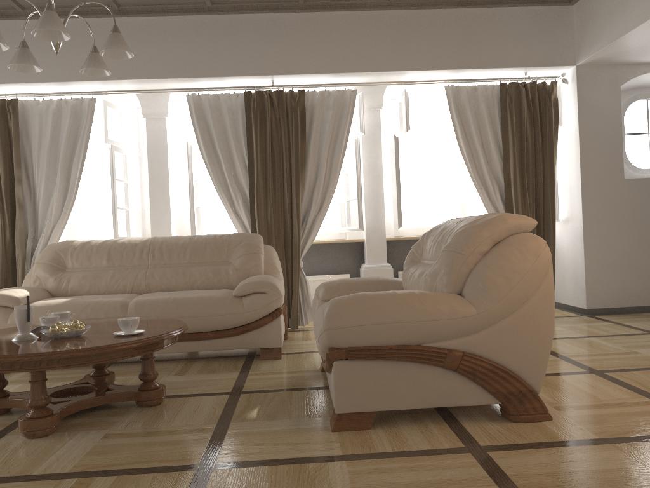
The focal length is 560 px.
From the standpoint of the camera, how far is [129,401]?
9.75 feet

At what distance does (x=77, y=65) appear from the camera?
4961 millimetres

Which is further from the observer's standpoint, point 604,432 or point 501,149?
point 501,149

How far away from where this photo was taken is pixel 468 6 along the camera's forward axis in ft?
16.7

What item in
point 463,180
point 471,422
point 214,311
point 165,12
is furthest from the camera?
point 463,180

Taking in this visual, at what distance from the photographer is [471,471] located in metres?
1.91

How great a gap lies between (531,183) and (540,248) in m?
3.09

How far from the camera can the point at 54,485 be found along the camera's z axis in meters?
1.95

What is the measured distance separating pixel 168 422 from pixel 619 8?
4.48m

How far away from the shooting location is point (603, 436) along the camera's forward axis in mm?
2175

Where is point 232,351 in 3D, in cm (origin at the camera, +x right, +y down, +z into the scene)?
(-69, 81, 423)

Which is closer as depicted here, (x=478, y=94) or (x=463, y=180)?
(x=478, y=94)

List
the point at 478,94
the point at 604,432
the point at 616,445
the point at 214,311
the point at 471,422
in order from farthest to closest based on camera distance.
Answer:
1. the point at 478,94
2. the point at 214,311
3. the point at 471,422
4. the point at 604,432
5. the point at 616,445

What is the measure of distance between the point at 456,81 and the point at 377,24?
91cm

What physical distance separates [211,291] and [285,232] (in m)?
1.36

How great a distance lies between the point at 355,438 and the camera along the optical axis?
2.27 meters

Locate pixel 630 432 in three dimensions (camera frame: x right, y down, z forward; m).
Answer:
(1.19, 0.74, 2.20)

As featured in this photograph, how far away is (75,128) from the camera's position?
16.9 ft

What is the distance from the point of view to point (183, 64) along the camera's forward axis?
5.01 m

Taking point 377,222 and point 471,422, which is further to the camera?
point 377,222

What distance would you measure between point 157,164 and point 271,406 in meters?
3.47

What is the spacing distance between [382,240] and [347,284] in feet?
7.77

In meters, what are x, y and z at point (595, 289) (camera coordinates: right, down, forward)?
(2.49, 0.42, 5.19)
